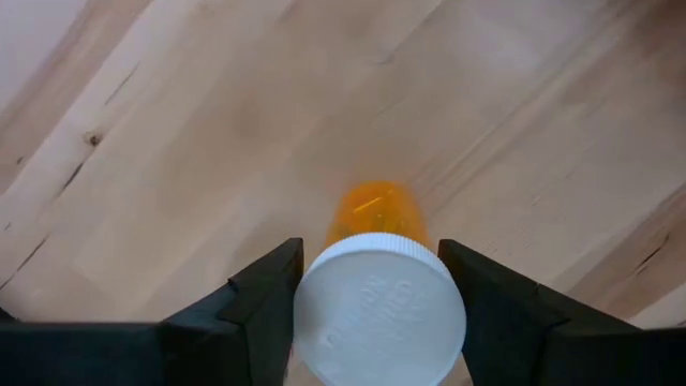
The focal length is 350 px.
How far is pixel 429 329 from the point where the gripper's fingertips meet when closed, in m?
0.03

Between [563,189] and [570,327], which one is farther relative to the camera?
[563,189]

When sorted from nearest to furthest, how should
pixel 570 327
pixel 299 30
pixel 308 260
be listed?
pixel 570 327
pixel 299 30
pixel 308 260

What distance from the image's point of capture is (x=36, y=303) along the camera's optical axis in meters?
0.19

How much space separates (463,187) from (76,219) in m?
0.19

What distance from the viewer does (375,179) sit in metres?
0.16

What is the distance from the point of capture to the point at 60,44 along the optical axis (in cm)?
15.4

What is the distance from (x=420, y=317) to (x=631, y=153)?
0.465 feet

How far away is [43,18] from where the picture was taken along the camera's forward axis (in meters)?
0.15

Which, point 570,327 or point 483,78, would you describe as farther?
point 483,78

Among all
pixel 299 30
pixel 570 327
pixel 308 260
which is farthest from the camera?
pixel 308 260

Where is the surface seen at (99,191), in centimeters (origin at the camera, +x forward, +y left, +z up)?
(17.1, 12.2, 0.2)

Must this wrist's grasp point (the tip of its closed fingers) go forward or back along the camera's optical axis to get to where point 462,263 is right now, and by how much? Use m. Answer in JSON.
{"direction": "back", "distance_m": 0.022}

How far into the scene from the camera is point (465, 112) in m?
0.15

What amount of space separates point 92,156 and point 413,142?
0.15m

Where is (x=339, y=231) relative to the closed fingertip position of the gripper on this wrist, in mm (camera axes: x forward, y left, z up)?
(55, 13, 2)

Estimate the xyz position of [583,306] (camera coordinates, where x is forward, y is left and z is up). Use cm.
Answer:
(6.6, -4.6, -2.1)

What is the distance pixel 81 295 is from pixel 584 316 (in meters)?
0.23

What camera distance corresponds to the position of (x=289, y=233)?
173mm

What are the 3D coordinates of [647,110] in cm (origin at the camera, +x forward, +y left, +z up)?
(15.1, -13.3, 3.7)

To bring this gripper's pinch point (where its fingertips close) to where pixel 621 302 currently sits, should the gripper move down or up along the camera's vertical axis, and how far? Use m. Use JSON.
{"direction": "down", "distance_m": 0.036}

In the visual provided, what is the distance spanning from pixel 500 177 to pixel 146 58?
6.68 inches

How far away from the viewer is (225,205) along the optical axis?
6.70 inches

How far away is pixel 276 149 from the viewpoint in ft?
0.53

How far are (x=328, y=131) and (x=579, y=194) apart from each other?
121mm

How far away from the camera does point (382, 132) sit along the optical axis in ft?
0.52
